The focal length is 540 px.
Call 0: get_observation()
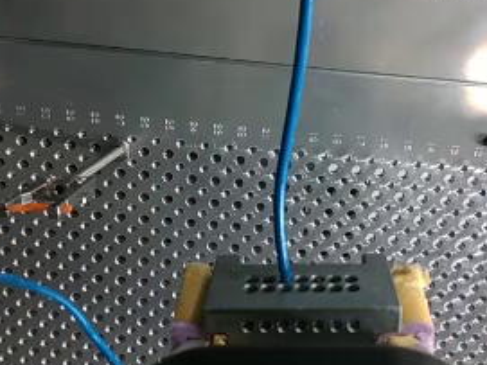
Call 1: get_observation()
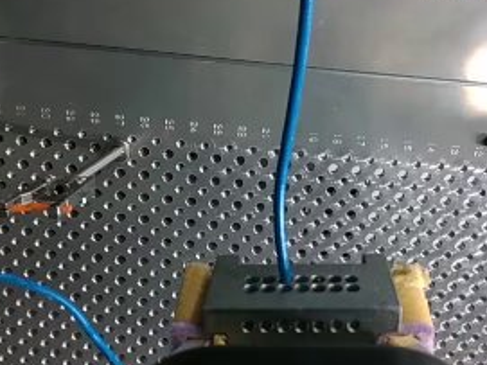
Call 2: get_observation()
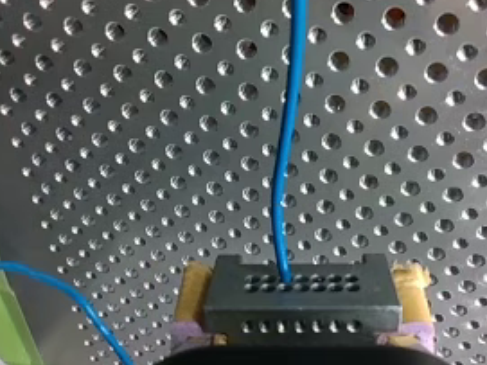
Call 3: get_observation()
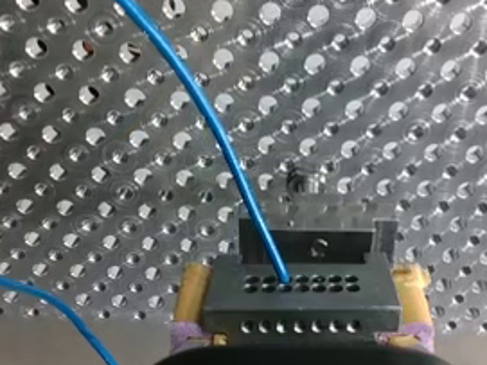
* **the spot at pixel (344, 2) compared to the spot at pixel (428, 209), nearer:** the spot at pixel (344, 2)
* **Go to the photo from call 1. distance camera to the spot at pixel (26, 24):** 17.5 inches
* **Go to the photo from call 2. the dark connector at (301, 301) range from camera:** 4.4 inches
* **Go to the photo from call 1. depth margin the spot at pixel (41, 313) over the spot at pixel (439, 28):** 3.7 inches
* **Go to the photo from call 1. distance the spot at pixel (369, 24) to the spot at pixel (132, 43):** 7.4 inches
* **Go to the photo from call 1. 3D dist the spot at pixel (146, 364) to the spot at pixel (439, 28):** 15.6 inches
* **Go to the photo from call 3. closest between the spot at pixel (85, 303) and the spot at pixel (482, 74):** the spot at pixel (482, 74)
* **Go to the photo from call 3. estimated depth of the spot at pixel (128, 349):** 12.9 inches
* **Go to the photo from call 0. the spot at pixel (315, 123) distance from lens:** 17.5 inches
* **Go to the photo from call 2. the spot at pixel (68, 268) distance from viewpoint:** 14.5 inches
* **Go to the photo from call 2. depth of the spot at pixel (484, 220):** 10.0 inches
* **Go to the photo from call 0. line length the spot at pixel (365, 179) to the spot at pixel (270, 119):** 3.8 inches
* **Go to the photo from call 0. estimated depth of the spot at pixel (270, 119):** 17.6 inches
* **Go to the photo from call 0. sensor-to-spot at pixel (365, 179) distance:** 17.9 inches
